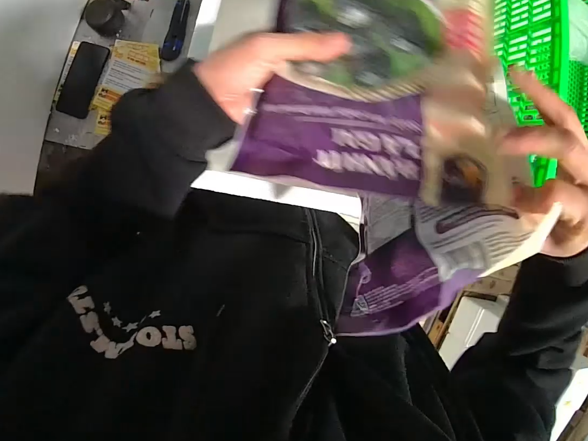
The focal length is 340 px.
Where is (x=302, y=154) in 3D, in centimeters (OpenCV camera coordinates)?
(0.7, -4.7, 23.7)

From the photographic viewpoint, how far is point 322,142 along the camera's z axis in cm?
22.9

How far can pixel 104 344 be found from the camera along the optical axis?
167mm

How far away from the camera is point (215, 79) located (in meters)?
0.221

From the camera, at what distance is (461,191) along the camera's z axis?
19.2 centimetres

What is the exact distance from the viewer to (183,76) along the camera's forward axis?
0.226m

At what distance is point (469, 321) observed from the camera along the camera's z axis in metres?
1.389

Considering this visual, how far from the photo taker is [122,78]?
0.559m

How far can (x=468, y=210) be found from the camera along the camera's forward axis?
0.612ft

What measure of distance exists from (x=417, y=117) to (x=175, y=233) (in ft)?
0.781

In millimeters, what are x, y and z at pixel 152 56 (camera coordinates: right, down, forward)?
(-275, -324, 562)

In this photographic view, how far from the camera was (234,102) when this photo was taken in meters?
0.238

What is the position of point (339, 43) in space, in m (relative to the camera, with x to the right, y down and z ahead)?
(0.035, -0.123, 0.210)

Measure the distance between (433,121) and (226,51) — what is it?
0.153 meters
